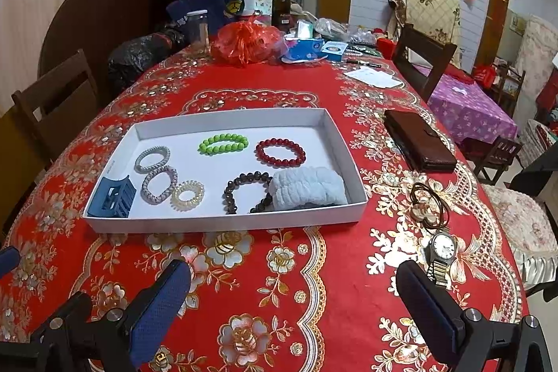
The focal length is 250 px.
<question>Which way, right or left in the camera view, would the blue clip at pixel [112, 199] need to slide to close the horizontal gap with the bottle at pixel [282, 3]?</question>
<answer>right</answer>
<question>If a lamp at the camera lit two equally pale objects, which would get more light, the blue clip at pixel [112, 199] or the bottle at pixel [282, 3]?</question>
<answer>the blue clip</answer>
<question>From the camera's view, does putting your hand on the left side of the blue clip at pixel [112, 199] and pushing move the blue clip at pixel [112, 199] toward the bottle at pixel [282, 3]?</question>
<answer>yes</answer>
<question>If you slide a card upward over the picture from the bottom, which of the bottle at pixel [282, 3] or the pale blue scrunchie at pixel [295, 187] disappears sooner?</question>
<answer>the pale blue scrunchie</answer>
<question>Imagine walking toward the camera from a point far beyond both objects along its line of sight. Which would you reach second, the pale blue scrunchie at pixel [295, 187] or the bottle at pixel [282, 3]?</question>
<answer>the pale blue scrunchie</answer>
